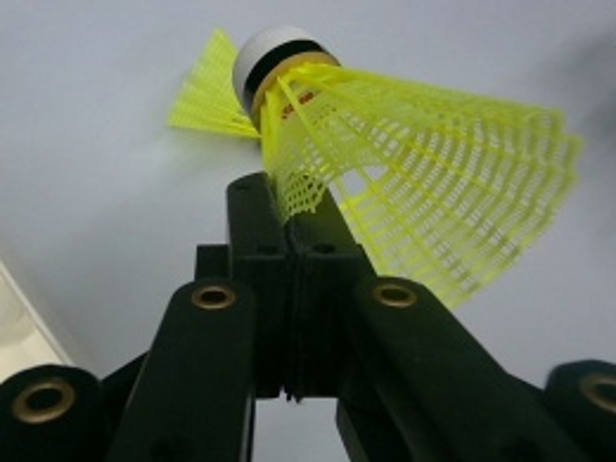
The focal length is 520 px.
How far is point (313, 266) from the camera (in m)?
0.084
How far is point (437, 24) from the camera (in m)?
0.386
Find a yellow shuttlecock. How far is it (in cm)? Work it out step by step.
Pixel: (207, 110)
Edge pixels: (212, 132), (227, 38)
Span in pixels = √((227 − 212)² + (132 − 38)²) = 95 px
Physical span ≈ 5.4 cm
Distance = focal length × physical span / span in pixels = 520 × 5.4 / 95 = 29.6 cm
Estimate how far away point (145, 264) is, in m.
0.295
